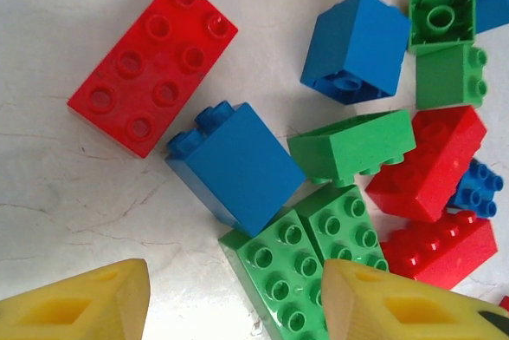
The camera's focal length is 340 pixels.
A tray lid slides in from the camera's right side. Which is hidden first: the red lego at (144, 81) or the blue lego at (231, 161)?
The blue lego
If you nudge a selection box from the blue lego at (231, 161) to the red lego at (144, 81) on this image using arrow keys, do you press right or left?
Left
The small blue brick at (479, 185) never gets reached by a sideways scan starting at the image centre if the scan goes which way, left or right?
Left
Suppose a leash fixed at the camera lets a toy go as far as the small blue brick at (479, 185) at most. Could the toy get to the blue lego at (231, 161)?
Yes
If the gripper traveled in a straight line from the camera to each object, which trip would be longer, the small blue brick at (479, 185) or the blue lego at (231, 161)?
The small blue brick
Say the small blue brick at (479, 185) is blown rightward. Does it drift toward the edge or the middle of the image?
The edge
